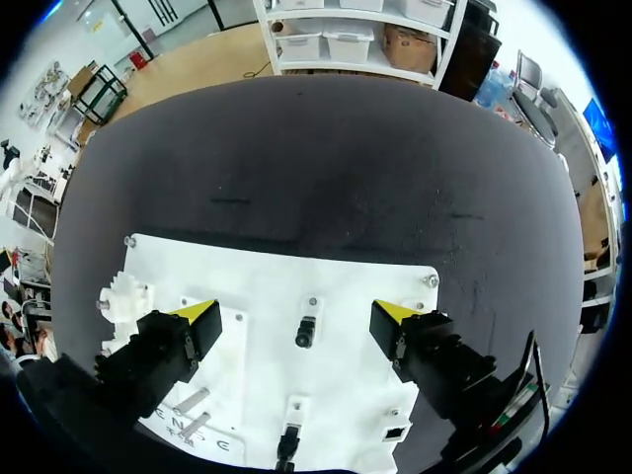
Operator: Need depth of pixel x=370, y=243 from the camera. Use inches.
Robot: 5.9 in
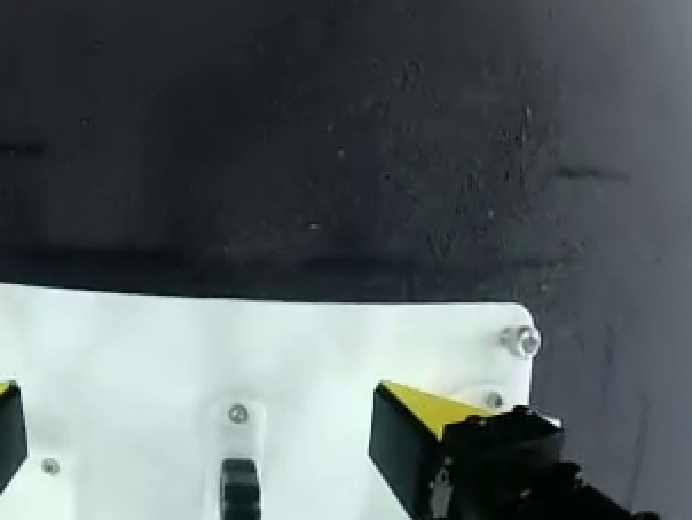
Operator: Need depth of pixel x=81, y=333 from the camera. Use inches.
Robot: 4.4 in
